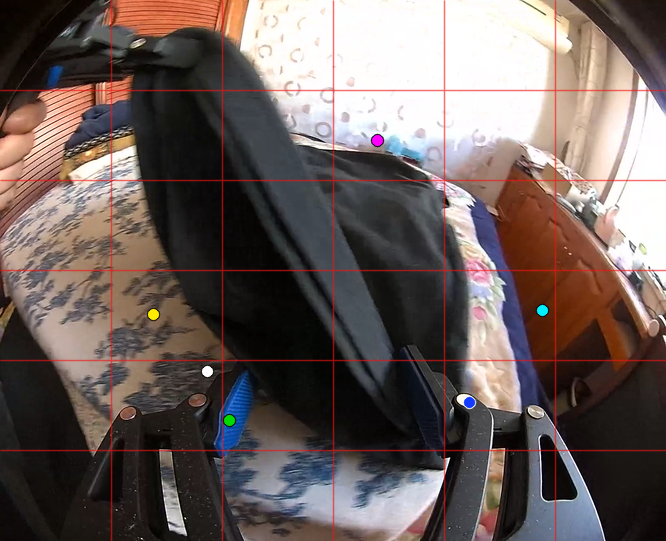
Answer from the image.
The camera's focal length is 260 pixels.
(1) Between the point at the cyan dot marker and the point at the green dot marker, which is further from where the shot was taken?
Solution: The point at the cyan dot marker.
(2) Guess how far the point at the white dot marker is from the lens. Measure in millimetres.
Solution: About 121mm.
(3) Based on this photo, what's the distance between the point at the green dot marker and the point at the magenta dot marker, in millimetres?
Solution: About 2100mm.
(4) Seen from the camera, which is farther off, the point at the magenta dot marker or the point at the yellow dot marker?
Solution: The point at the magenta dot marker.
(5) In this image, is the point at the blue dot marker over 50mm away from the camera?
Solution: Yes.
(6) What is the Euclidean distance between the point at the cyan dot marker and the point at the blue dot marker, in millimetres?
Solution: About 1328mm.
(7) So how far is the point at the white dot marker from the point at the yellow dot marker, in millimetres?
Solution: About 57mm.
